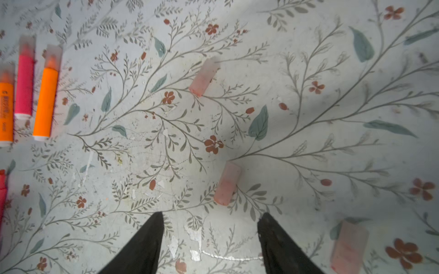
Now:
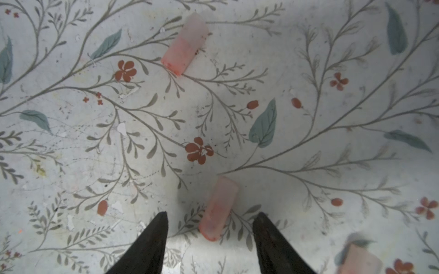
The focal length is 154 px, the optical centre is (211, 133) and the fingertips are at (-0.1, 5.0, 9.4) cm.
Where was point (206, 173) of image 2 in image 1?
[218, 160]
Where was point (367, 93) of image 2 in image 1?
[342, 93]
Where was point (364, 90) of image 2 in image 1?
[339, 91]
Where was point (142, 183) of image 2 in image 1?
[177, 167]
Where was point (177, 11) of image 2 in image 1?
[198, 58]
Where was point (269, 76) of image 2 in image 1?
[261, 90]
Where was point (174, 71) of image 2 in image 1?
[197, 94]
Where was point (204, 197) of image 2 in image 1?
[217, 177]
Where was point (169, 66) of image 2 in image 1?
[193, 91]
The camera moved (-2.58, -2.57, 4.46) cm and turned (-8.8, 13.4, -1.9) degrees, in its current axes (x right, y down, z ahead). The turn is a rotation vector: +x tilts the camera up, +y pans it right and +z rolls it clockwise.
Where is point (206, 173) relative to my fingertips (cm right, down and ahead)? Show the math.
Match in image 1: (218, 160)
Lens distortion: small
Corrected for the turn = (218, 160) rotated by (8.8, -13.4, 1.9) degrees = (181, 136)
Disparity in y = 136 - 173 = -37 px
Pixels from centre = 136 - 133 = 3 px
Depth = (focal length * move down - pixels from centre * move ahead) / disparity = (154 * (-2.57) - 3 * 4.46) / (-37) = (-395.78 - 13.38) / (-37) = -409.16 / (-37) = 11.1 cm
Right of the camera ~ -0.4 cm
Down from the camera ~ 2.7 cm
From the fingertips = (right, down, depth) - fingertips = (-0.4, 2.7, 11.1) - (-0.1, 5.0, 9.4) = (-0.3, -2.3, 1.7) cm
Would closing now pinch that exact spot? no
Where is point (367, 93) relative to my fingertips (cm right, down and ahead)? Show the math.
Match in image 1: (342, 93)
Lens distortion: small
Corrected for the turn = (342, 93) rotated by (8.8, -13.4, 1.9) degrees = (295, 78)
Disparity in x = 295 - 367 = -72 px
Pixels from centre = 295 - 211 = 84 px
Depth = (focal length * move right - pixels from centre * move ahead) / disparity = (154 * (-2.58) - 84 * 4.46) / (-72) = (-397.32 - 374.64) / (-72) = -771.96 / (-72) = 10.7 cm
Right of the camera = (x - centre x) * depth / focal length = (367 - 211) * 10.7 / 154 = 10.8 cm
Down from the camera = (y - centre y) * depth / focal length = (93 - 133) * 10.7 / 154 = -2.8 cm
From the fingertips = (right, down, depth) - fingertips = (10.8, -2.8, 10.7) - (-0.1, 5.0, 9.4) = (10.9, -7.8, 1.3) cm
Would closing now pinch that exact spot? no
